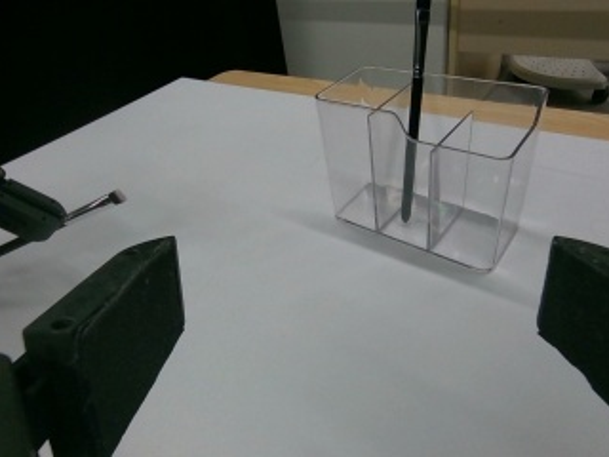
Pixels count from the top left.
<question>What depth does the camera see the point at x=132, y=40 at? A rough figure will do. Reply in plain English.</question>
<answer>Relative to the camera, the point at x=132, y=40 sits at a depth of 139 centimetres.</answer>
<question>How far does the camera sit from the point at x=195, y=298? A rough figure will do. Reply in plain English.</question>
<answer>The image puts the point at x=195, y=298 at a depth of 29 centimetres.</answer>
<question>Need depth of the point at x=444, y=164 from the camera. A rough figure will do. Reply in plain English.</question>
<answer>The distance between the camera and the point at x=444, y=164 comes out to 23 centimetres.</answer>
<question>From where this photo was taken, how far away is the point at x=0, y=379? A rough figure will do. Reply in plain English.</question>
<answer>The point at x=0, y=379 has a depth from the camera of 6 centimetres.</answer>
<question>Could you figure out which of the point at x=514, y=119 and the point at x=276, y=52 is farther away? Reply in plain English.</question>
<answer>Between the point at x=514, y=119 and the point at x=276, y=52, the one lying at greater depth is the point at x=276, y=52.</answer>
